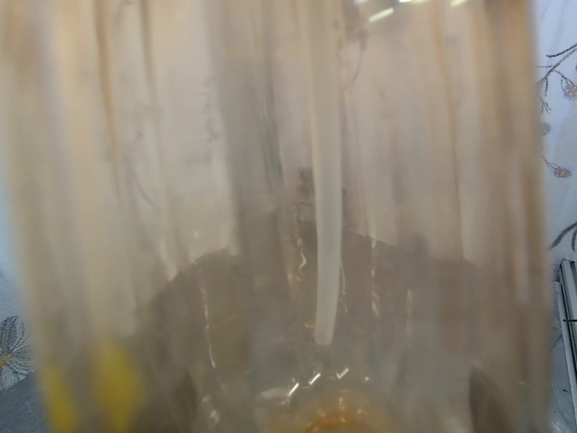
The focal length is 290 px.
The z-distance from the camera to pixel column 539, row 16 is 0.402 meters.
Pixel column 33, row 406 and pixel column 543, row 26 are 0.900 meters apart.
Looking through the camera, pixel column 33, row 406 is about 0.437 meters away.
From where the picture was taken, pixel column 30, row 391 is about 0.459 meters away.
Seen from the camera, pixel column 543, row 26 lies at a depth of 0.403 meters.
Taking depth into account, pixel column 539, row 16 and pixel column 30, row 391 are 0.914 meters apart.
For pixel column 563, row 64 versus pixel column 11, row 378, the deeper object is pixel column 11, row 378.
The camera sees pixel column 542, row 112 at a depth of 0.442 meters.
